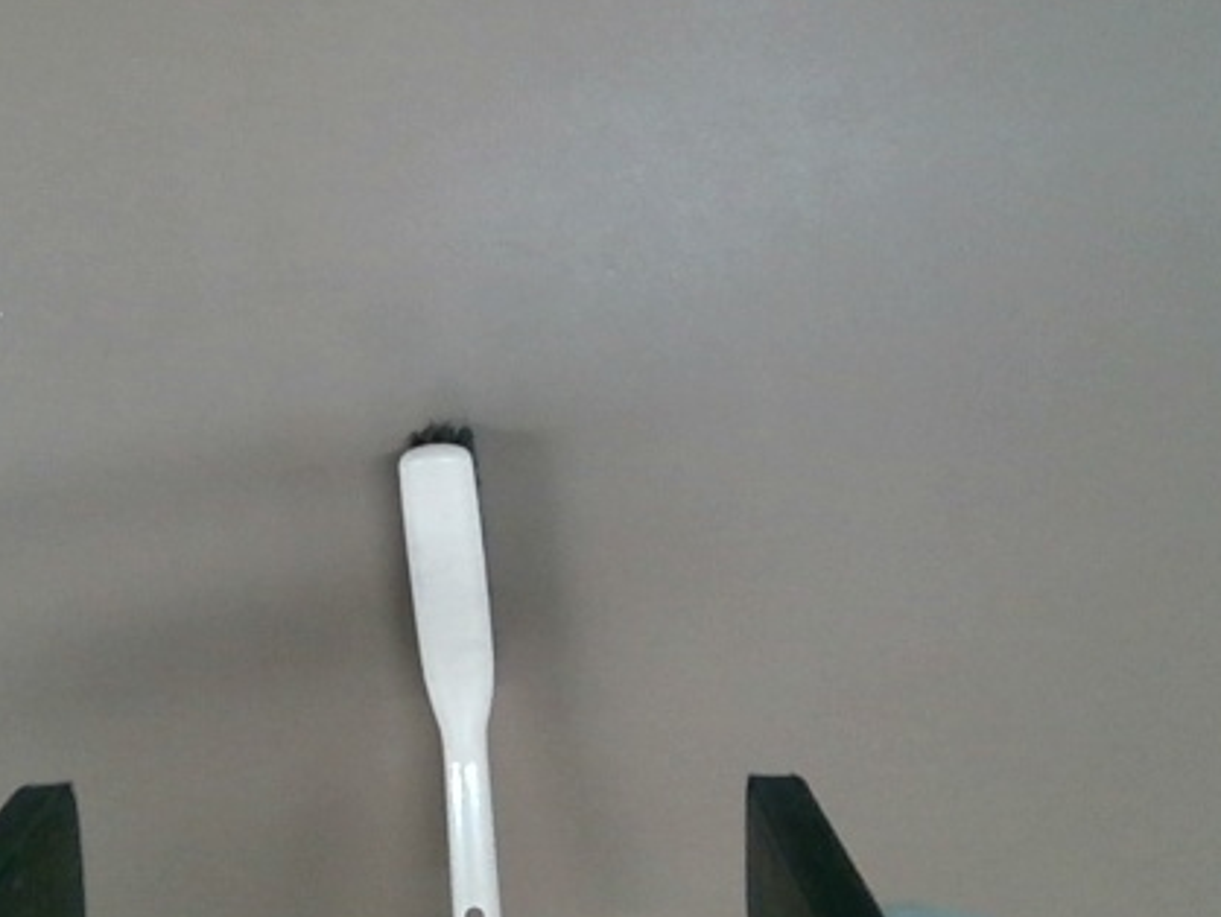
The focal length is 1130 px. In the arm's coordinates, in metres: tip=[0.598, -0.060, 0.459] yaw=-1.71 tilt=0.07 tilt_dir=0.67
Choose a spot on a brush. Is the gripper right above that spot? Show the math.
Brush: pixel (445, 664)
Spot straight below the gripper: (504, 437)
Offset right in the image ≈ -0.031 m
Offset up in the image ≈ -0.115 m
Image right, in the arm's axes = (cos(yaw), sin(yaw)) = (cos(-1.71), sin(-1.71)) = (-0.139, -0.990)
Image up, in the arm's axes = (-sin(yaw), cos(yaw)) = (0.990, -0.139)
Move = offset right * image right + offset up * image up = -0.031 * (-0.139, -0.990) + (-0.115) * (0.990, -0.139) = (-0.110, 0.047) m
Target = tip + move = (0.598, -0.060) + (-0.110, 0.047) = (0.488, -0.013) m
Distance to move = sqrt((-0.110)^2 + 0.047^2) = 0.120 m
Lined up (within 0.02 m)? 0.120 >= 0.02, so no
